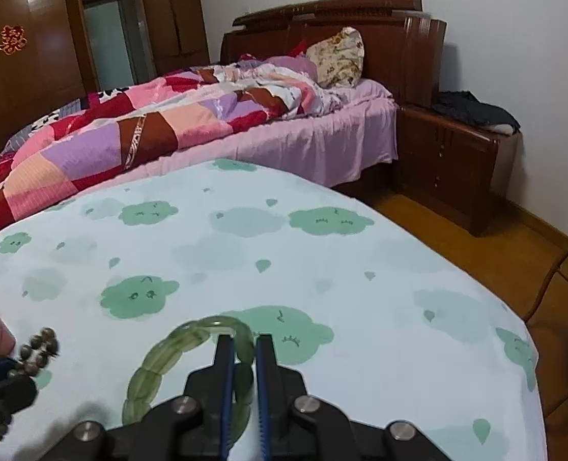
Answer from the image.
I need to know which is nearer the camera, the spot at 377,329 or the spot at 181,134. The spot at 377,329.
I need to know which is nearer the camera, the spot at 433,118 or the spot at 219,214. The spot at 219,214.
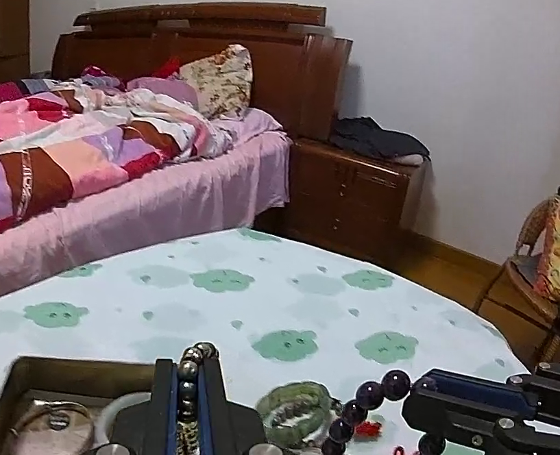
I need to know which is nearer the camera, the spot at 113,141 or the spot at 231,66. The spot at 113,141.
I need to know which is nearer the camera, the spot at 190,292 or the spot at 273,139. The spot at 190,292.
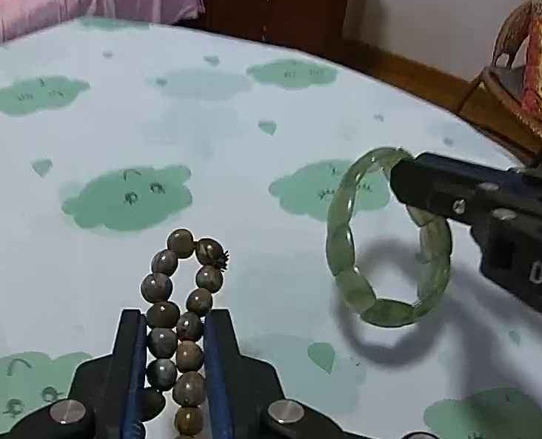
I need to know which is nearer the camera, the spot at 198,8 or the spot at 127,357. The spot at 127,357.
I need to know which is nearer the camera, the spot at 178,254 or the spot at 509,357. The spot at 178,254.
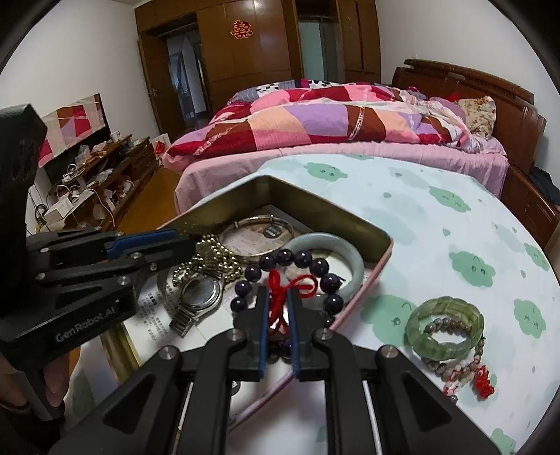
I need to know which is nearer the camera, the spot at 449,203 or the spot at 131,328. The spot at 131,328.
I need to know which is nearer the camera, the spot at 120,114 or the spot at 273,264. The spot at 273,264.
